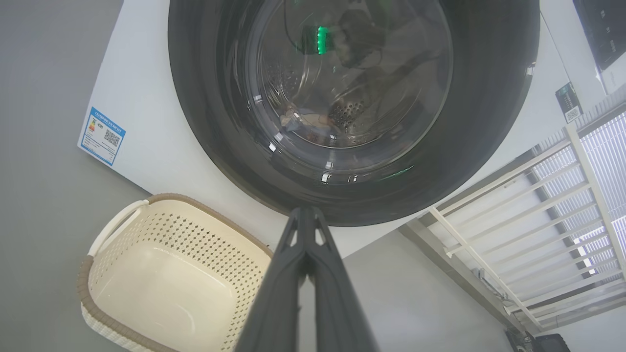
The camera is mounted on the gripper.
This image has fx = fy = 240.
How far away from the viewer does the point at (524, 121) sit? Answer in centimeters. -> 36.0 cm
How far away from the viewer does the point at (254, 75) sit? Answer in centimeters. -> 36.6 cm
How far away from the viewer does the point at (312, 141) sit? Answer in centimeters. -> 42.1 cm
